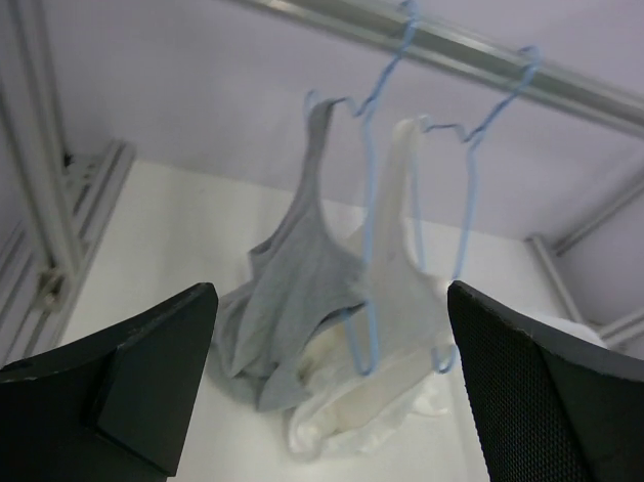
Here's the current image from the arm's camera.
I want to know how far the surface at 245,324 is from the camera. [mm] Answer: It's 523mm away.
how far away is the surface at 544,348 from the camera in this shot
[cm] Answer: It's about 8.3cm away.
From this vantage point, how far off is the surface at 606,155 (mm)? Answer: I'd estimate 838mm.
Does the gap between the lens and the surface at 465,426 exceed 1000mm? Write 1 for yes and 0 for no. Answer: 0
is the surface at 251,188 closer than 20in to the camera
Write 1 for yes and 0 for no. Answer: 0
